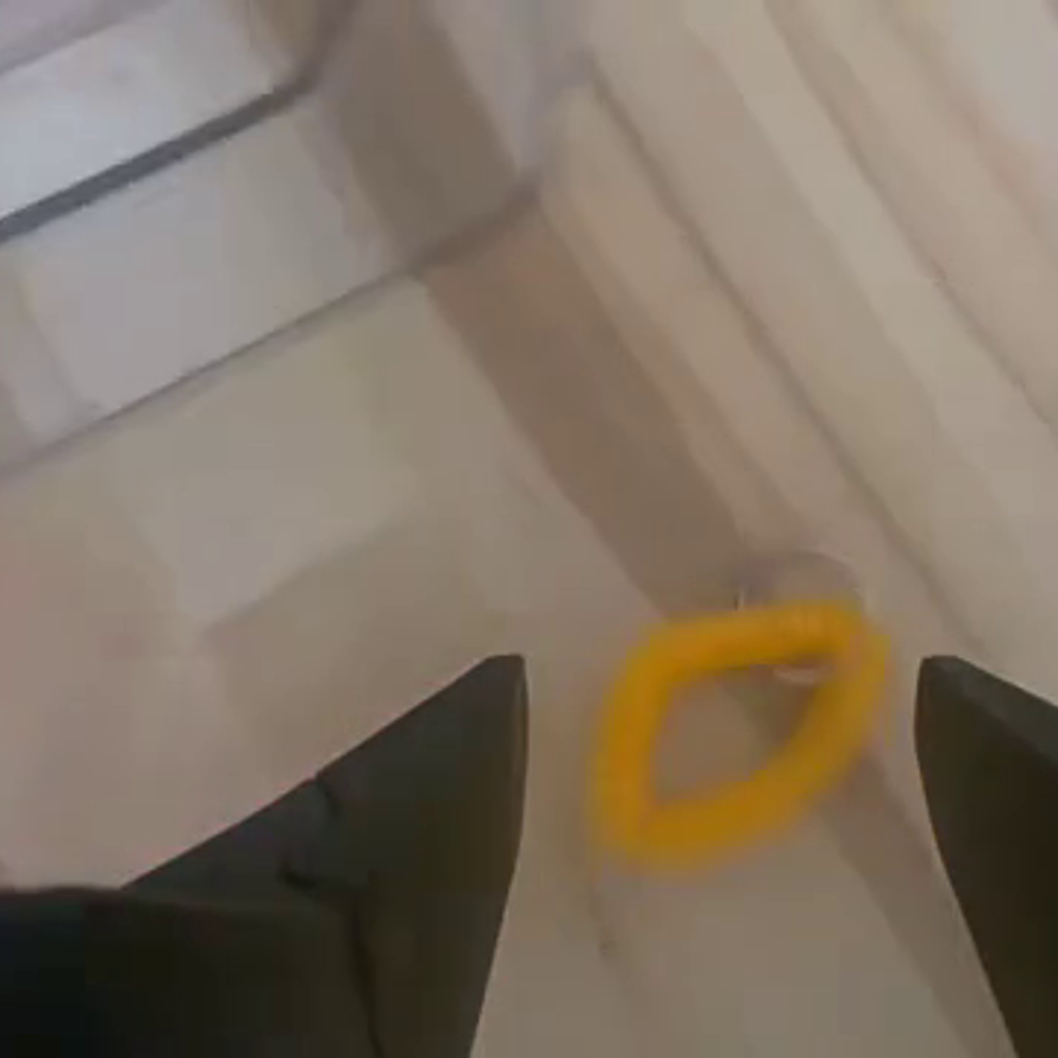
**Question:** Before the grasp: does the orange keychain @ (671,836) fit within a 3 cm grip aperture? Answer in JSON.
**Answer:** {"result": false}

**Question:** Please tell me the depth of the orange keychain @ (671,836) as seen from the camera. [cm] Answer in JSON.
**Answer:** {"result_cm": 16}

